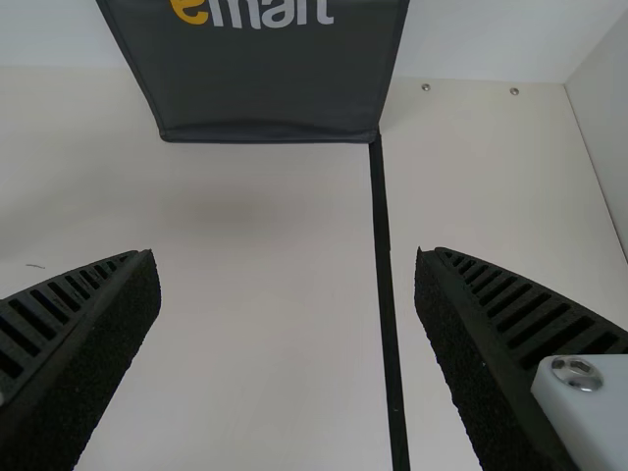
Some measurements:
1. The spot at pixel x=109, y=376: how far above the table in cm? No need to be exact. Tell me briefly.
The spot at pixel x=109, y=376 is 34 centimetres above the table.
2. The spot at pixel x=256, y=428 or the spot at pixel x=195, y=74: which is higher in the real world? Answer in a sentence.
Of the spot at pixel x=256, y=428 and the spot at pixel x=195, y=74, the spot at pixel x=195, y=74 is higher.
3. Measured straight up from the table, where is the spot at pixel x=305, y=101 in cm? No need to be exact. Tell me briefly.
The spot at pixel x=305, y=101 is 8 centimetres above the table.
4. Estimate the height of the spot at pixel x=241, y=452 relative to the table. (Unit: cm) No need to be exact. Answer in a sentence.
Measured up from the table, the spot at pixel x=241, y=452 is at 0 centimetres.
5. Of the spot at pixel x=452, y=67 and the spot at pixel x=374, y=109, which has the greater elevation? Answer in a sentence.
Of the spot at pixel x=452, y=67 and the spot at pixel x=374, y=109, the spot at pixel x=374, y=109 is higher.
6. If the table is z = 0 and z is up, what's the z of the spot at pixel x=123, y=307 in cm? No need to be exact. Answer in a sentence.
Measured up from the table, the spot at pixel x=123, y=307 is at 33 centimetres.
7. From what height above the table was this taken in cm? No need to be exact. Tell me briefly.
The camera is 43 centimetres above the table.
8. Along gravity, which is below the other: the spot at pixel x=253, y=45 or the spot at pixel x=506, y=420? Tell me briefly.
The one that's lower is the spot at pixel x=253, y=45.
